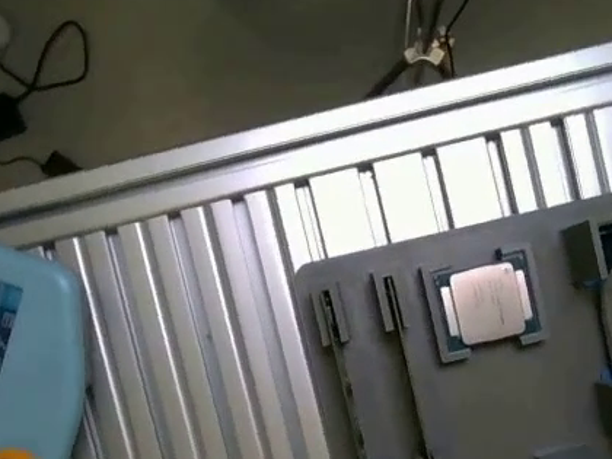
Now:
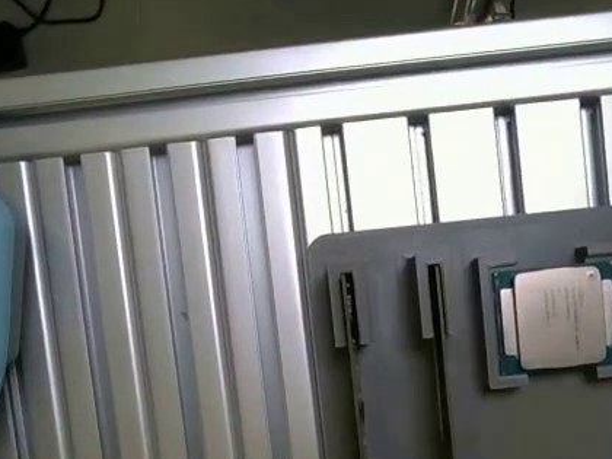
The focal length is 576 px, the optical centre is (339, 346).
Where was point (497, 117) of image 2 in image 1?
[425, 157]
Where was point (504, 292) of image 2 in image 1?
[444, 289]
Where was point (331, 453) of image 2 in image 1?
[332, 427]
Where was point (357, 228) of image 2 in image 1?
[330, 255]
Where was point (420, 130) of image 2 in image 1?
[369, 174]
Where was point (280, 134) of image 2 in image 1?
[263, 193]
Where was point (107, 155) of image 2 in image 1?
[136, 224]
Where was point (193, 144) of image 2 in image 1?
[199, 208]
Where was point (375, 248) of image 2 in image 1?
[344, 269]
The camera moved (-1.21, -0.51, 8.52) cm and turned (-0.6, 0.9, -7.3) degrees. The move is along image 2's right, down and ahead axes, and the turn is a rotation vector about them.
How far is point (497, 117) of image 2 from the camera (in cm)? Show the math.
Match in image 1: (425, 157)
Lens distortion: small
Without the rotation = (425, 157) rotated by (0.6, -0.9, 7.3) degrees = (440, 163)
Parallax in x = 440 − 497 = -57 px
Pixels from centre = 440 − 339 = 101 px
Depth = (focal length × move right − pixels from centre × move ahead) ÷ parallax = (576 × (-1.21) − 101 × 8.52) ÷ (-57) = (-696.96 − 860.52) ÷ (-57) = -1557.48 ÷ (-57) = 27.3 cm
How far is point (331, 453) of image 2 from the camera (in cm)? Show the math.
Match in image 1: (332, 427)
Lens distortion: small
Without the rotation = (332, 427) rotated by (0.6, -0.9, 7.3) degrees = (313, 419)
Parallax in y = 419 − 453 = -34 px
Pixels from centre = 419 − 346 = 73 px
Depth = (focal length × move down − pixels from centre × move ahead) ÷ parallax = (576 × (-0.51) − 73 × 8.52) ÷ (-34) = (-293.76 − 621.96) ÷ (-34) = -915.72 ÷ (-34) = 26.9 cm
